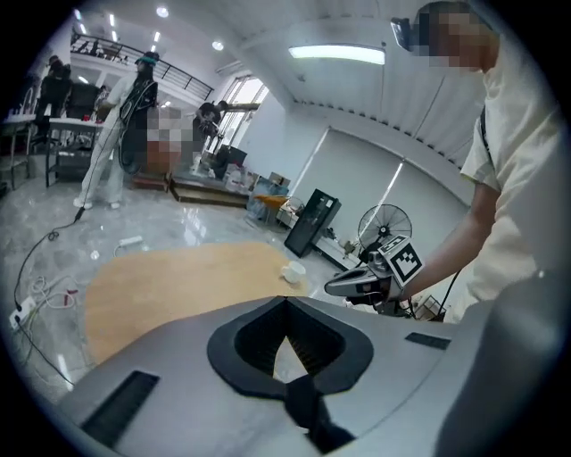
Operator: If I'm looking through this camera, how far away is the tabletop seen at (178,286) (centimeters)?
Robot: 38.2 centimeters.
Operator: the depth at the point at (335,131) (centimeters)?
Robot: 273.1 centimeters.
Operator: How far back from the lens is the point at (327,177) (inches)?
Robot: 114.1 inches.
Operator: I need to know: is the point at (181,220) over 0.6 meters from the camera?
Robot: Yep.
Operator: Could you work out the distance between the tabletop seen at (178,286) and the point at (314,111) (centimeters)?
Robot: 417.6 centimeters.
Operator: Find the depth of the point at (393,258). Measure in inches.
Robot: 7.8 inches.
